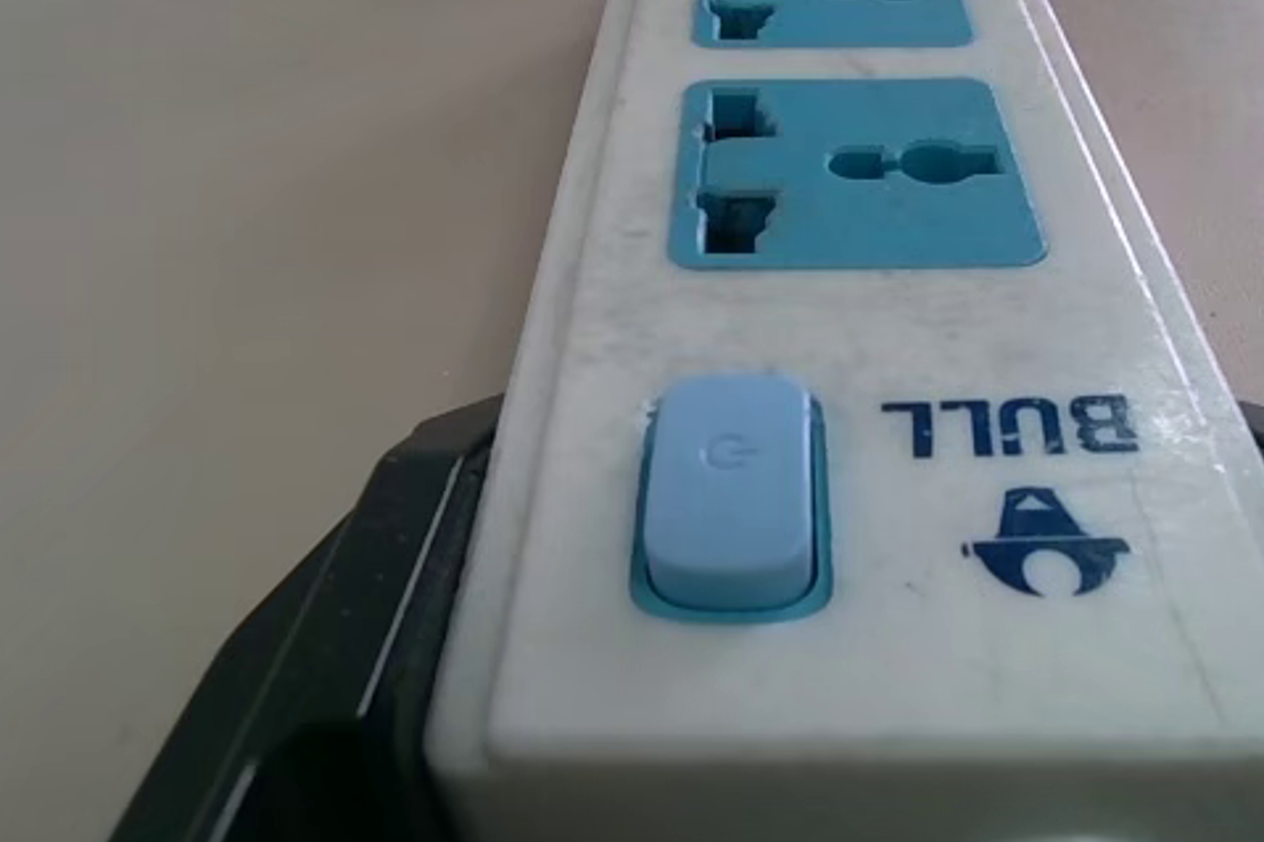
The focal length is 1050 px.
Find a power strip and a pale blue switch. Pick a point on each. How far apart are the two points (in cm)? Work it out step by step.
Power strip: pixel (890, 613), depth ≈ 6.3 cm
Pale blue switch: pixel (732, 455), depth ≈ 6.8 cm
Difference in the image plane ≈ 1.3 cm
Depth difference = 6.8 - 6.3 = 0.5 cm
Total distance = √(difference in the image plane² + depth difference²) = √(1.3² + 0.5²) = 1.4 cm
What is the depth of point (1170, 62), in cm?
17.6
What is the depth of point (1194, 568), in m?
0.065
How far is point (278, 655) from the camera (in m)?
0.061
